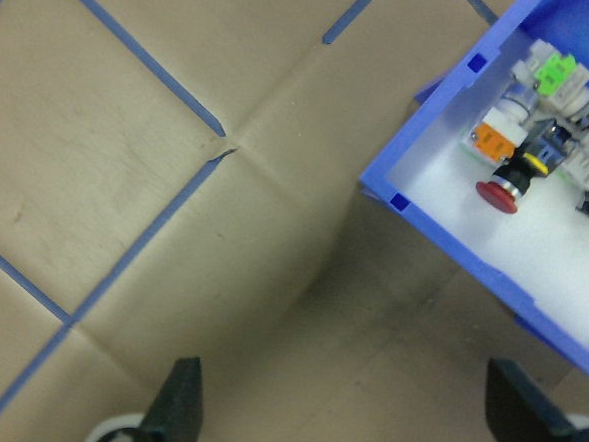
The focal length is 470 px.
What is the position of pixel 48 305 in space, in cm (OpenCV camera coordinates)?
(-24.0, 8.3, 45.6)

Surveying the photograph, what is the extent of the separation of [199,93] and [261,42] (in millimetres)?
72

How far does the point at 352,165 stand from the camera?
0.429m

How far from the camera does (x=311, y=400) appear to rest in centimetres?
45.6

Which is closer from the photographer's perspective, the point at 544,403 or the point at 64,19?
the point at 544,403

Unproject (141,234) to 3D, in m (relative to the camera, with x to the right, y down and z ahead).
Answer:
(-0.145, 0.012, 0.444)

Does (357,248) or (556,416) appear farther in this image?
(357,248)

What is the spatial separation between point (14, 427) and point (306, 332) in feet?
1.027

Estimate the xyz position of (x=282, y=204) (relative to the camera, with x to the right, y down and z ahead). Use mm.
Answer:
(-11, -15, 435)

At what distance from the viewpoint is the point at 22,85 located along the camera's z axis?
0.431 m

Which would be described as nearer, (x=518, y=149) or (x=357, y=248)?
(x=518, y=149)

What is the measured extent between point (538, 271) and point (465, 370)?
11.6 centimetres

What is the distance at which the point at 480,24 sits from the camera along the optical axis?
1.347 ft

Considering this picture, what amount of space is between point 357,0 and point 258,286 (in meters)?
0.276

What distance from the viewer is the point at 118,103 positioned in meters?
0.430

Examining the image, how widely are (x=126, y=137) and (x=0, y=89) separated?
125 mm

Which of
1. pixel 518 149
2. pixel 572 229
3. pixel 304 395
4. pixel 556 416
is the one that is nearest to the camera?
pixel 556 416

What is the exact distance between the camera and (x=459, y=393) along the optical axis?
45.0cm

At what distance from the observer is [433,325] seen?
1.454ft

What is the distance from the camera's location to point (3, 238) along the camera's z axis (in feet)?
1.475

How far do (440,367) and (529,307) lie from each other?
0.609ft

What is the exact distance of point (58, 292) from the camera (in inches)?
17.87

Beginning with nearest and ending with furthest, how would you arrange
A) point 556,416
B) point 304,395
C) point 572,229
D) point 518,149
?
point 556,416 < point 518,149 < point 572,229 < point 304,395
